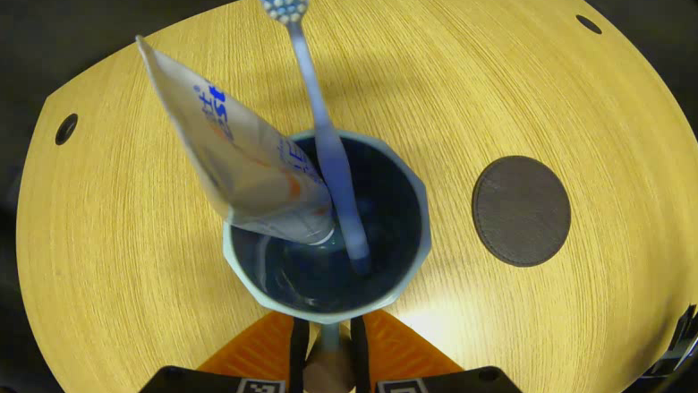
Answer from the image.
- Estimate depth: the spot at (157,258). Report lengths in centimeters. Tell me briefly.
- 21.5 cm, roughly.
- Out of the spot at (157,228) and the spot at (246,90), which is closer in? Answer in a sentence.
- It looks like the spot at (157,228) is nearer.
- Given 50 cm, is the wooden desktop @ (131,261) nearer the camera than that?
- yes
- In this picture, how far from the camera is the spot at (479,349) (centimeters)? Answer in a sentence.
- The spot at (479,349) sits about 19.2 cm away.
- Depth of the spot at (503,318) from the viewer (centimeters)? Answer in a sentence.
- It's 19.8 cm away.
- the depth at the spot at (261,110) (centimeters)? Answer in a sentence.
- It's roughly 25.4 cm from the lens.
